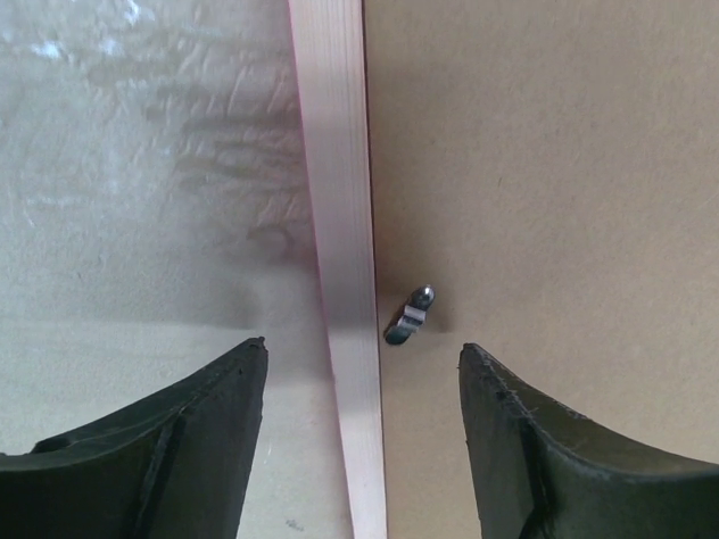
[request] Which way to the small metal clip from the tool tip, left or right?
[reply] Right
